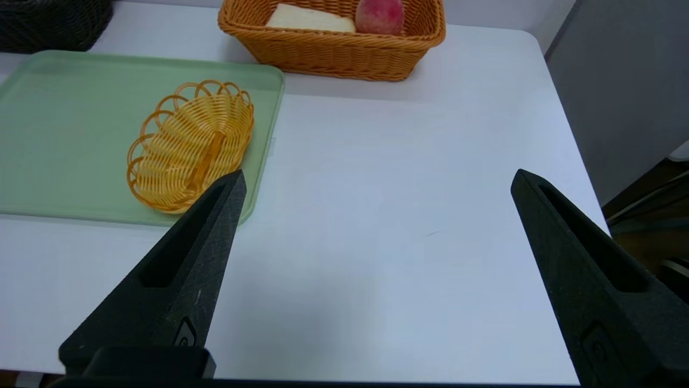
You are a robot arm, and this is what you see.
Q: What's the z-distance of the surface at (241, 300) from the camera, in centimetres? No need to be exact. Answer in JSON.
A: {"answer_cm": 34}
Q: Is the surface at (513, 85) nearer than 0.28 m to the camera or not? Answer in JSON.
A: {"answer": false}
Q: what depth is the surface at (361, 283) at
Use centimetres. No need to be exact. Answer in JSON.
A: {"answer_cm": 35}
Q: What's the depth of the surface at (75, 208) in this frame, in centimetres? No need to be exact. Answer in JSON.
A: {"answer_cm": 38}
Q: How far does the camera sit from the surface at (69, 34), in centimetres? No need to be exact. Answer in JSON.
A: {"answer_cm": 50}
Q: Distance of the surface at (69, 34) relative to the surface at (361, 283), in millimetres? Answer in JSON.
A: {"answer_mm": 543}
